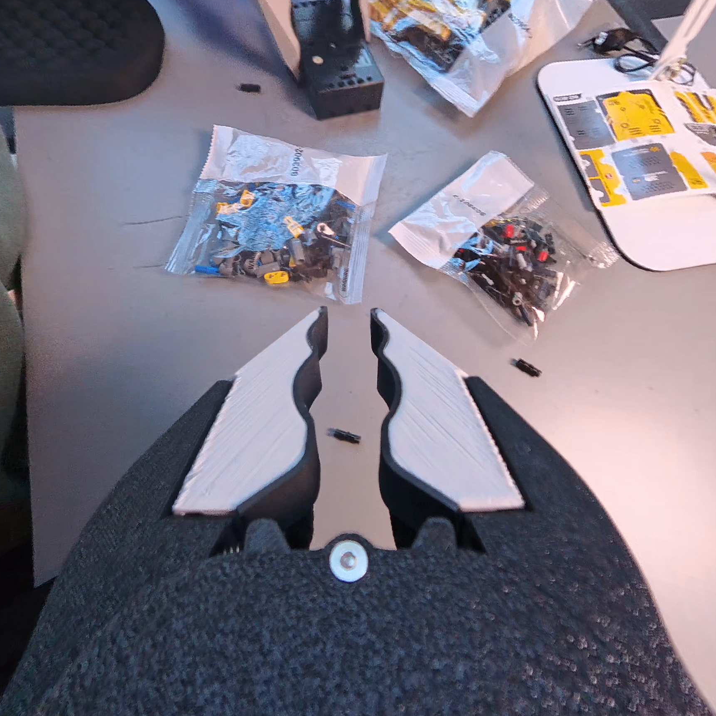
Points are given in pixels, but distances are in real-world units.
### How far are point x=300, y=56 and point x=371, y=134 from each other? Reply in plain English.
It's about 0.082 m.

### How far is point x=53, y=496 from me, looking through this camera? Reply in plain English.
Estimated at 0.183 m.

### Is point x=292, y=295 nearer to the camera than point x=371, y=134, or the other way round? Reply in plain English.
It looks like point x=292, y=295 is nearer.

